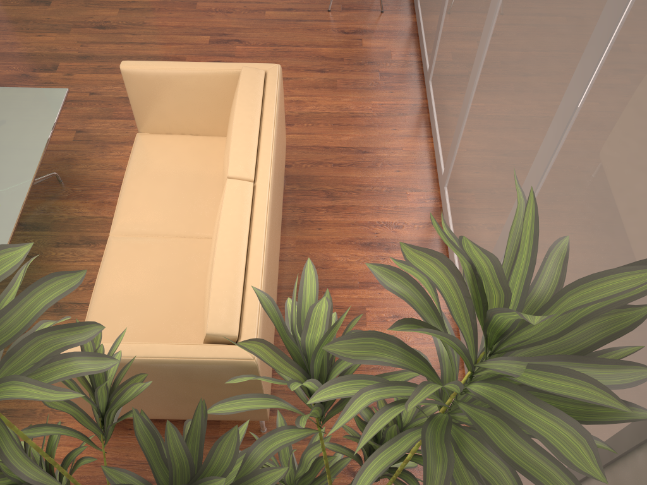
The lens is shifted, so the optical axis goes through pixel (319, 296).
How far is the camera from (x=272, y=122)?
275cm

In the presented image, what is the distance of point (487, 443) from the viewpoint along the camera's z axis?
108cm

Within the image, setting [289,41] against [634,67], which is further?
[289,41]

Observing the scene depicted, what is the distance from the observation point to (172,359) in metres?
2.06

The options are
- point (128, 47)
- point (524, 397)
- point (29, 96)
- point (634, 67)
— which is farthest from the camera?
point (128, 47)

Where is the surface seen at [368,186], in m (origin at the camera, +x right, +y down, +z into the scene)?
(0.32, -0.71, 3.60)

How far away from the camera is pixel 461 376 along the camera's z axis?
2901mm

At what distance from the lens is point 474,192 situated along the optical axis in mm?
2790

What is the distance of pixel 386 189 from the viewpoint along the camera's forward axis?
3.59 m

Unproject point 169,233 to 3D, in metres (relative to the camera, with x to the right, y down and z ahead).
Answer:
(-0.77, -0.32, 2.87)

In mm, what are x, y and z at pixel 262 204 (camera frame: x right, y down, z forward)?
(-251, -408, 2464)

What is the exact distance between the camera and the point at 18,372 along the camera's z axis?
4.02 feet

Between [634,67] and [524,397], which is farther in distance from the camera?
[634,67]

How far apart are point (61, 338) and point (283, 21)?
406 centimetres

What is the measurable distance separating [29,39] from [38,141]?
78.7 inches

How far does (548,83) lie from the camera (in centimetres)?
191

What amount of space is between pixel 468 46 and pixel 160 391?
7.68 ft

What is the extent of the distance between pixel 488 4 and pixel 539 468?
236 cm

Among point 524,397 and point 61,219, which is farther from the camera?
point 61,219

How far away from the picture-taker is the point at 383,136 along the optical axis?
12.6ft

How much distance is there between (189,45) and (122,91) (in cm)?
70

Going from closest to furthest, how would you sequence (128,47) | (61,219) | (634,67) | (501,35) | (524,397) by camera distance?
(524,397)
(634,67)
(501,35)
(61,219)
(128,47)

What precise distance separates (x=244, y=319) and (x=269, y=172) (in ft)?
2.56
